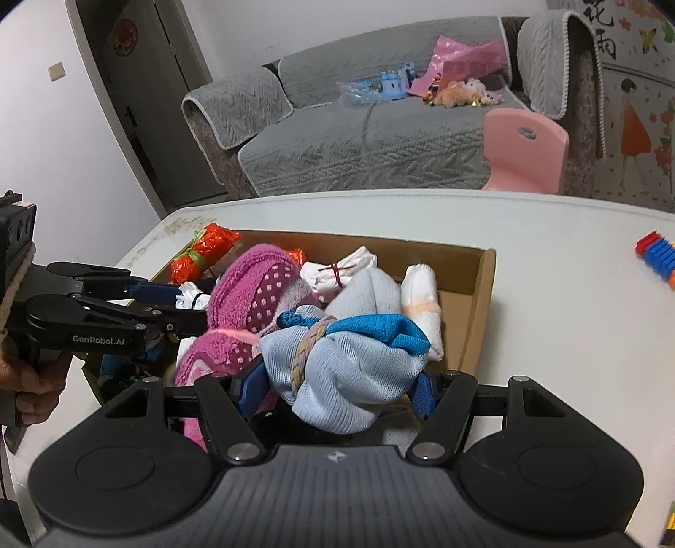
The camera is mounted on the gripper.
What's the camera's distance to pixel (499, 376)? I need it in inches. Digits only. 7
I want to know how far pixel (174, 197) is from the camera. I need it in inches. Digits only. 91
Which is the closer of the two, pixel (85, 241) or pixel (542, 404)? pixel (542, 404)
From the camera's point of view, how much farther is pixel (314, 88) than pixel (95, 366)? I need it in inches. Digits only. 44
